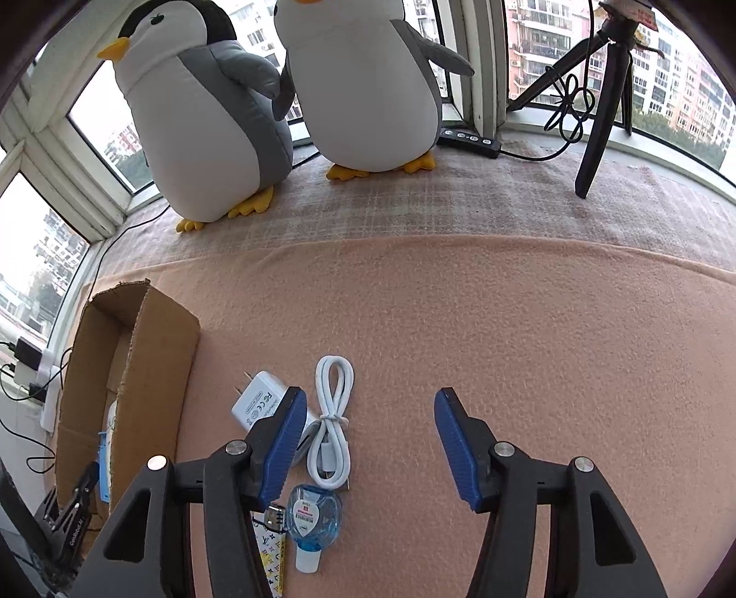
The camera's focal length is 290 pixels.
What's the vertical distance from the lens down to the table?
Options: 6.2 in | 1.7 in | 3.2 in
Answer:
6.2 in
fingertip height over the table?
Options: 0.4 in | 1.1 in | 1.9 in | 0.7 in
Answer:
1.1 in
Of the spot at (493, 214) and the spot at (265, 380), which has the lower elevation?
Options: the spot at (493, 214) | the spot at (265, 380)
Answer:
the spot at (493, 214)
